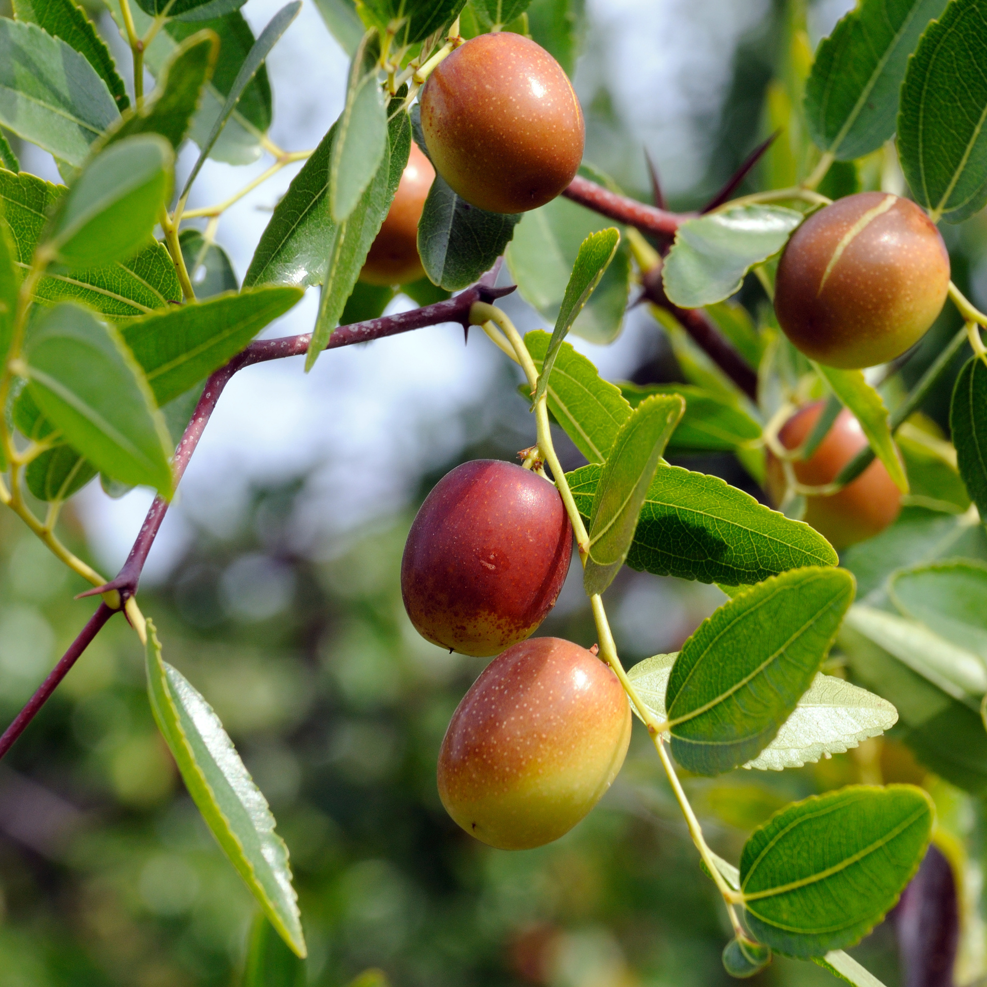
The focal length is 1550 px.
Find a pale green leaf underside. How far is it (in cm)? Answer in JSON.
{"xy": [223, 794], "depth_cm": 16.4}
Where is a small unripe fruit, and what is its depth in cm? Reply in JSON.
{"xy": [534, 744], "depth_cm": 17.7}
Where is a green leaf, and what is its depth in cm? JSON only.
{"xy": [24, 225], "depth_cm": 18.4}
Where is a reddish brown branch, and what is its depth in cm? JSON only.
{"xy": [180, 464], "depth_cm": 17.6}
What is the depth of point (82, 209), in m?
0.142
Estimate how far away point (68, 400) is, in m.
0.146
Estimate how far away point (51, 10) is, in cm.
19.6
